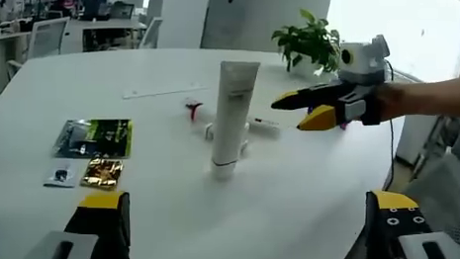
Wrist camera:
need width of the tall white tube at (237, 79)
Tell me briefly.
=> The tall white tube at (237, 79) is roughly 43 mm across.
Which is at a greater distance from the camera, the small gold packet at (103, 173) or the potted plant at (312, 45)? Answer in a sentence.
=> Of the small gold packet at (103, 173) and the potted plant at (312, 45), the one with the larger depth is the potted plant.
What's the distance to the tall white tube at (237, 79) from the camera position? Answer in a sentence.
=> From where the picture was taken, the tall white tube at (237, 79) is about 259 mm away.
